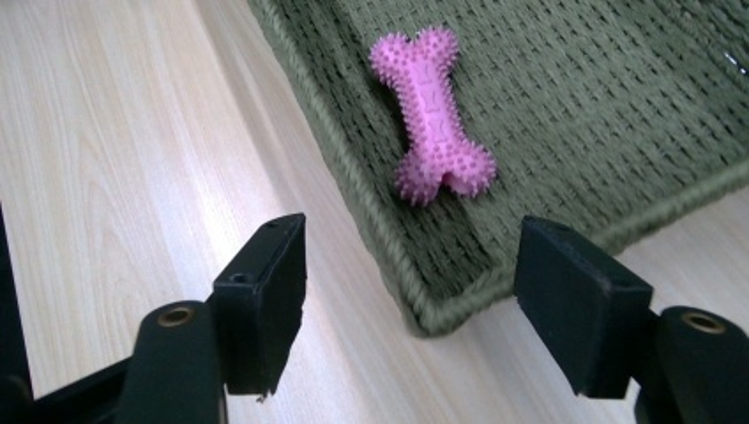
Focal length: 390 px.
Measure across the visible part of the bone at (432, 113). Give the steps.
Real span ~ 10.0 cm
Endpoints: (416, 37), (449, 187)
Span in pixels = sqrt((449 - 416)**2 + (187 - 37)**2) = 154 px
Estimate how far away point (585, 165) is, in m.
0.239
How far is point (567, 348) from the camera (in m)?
0.078
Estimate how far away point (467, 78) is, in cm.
26.7
